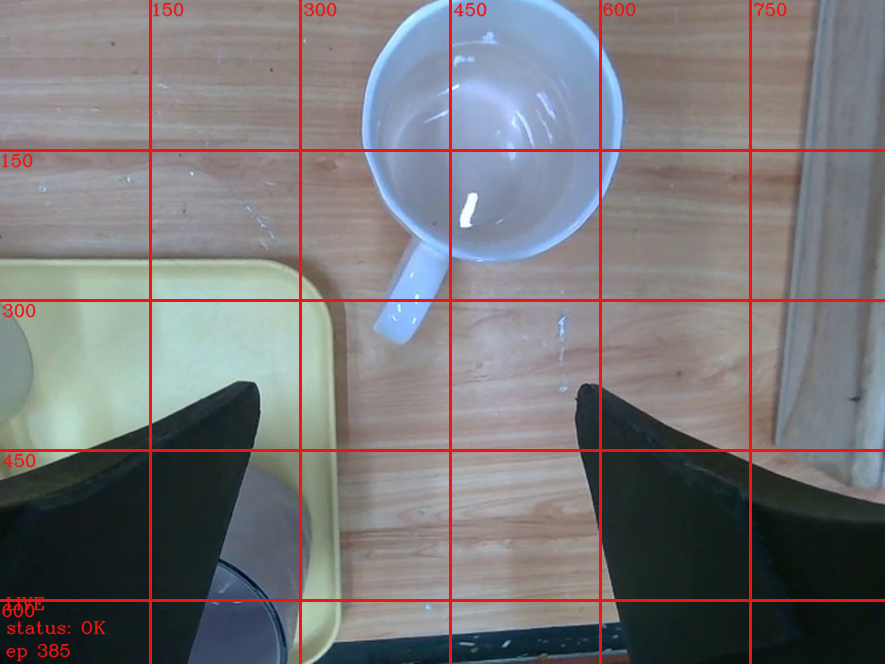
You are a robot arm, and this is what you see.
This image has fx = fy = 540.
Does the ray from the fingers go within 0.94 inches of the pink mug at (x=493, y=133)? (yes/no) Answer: No
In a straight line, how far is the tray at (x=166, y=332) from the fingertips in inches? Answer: Around 6.8 inches
